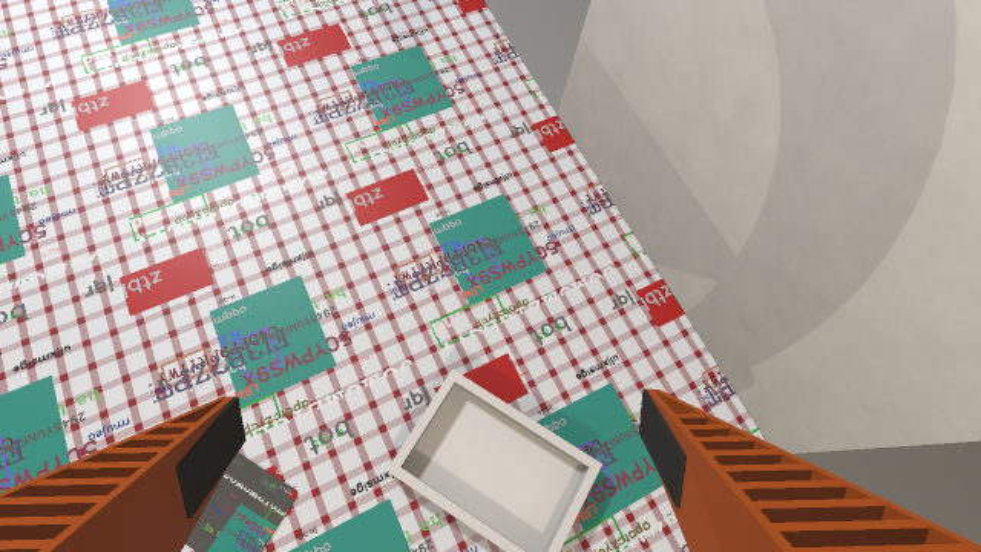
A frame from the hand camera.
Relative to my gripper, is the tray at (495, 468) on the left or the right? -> Right
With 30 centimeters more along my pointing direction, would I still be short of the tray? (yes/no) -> No
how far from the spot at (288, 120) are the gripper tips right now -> 34.9 centimeters
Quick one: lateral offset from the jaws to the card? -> Left: 13.2 centimeters
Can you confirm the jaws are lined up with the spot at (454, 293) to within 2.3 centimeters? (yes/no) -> No
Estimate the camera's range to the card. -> 30.6 centimeters
